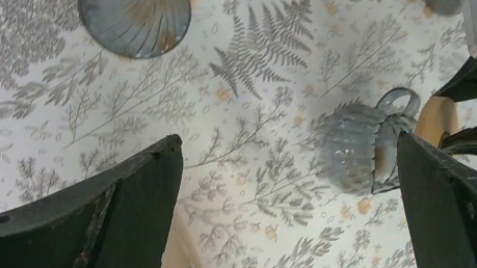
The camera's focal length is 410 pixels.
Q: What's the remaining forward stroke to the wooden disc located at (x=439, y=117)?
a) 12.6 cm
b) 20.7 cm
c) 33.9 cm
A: a
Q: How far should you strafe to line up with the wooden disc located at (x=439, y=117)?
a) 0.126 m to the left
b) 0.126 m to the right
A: b
